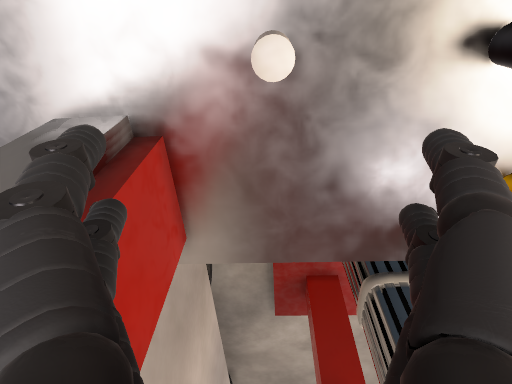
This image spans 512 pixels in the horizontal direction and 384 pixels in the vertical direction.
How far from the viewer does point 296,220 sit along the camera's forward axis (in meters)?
0.470

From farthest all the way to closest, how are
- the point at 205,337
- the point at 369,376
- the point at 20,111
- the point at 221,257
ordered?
the point at 369,376
the point at 205,337
the point at 221,257
the point at 20,111

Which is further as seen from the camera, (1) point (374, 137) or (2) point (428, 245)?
(1) point (374, 137)

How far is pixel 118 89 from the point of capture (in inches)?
14.62

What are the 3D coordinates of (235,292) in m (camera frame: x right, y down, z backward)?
(-0.132, 0.646, -1.920)

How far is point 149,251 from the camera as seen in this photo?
349mm

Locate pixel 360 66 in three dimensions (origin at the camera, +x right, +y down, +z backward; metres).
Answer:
(0.122, -0.146, -0.348)

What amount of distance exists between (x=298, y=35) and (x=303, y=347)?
232.9 centimetres

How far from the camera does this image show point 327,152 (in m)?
0.407

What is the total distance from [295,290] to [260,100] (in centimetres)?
161.1

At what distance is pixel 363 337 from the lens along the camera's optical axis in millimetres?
2129

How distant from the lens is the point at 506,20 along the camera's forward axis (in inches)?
12.54

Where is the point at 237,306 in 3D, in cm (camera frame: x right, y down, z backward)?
(-12.3, 76.4, -199.4)

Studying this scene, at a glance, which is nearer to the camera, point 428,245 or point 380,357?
point 428,245

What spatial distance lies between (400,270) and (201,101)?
704 millimetres

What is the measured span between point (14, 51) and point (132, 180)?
0.728 feet

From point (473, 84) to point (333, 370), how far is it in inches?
50.62

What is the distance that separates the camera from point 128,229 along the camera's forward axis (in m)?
0.301

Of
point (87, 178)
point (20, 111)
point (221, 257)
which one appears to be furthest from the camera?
point (221, 257)

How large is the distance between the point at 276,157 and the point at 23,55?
33.0cm

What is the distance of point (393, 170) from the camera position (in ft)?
1.370

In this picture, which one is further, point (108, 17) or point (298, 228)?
point (298, 228)

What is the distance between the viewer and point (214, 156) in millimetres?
416
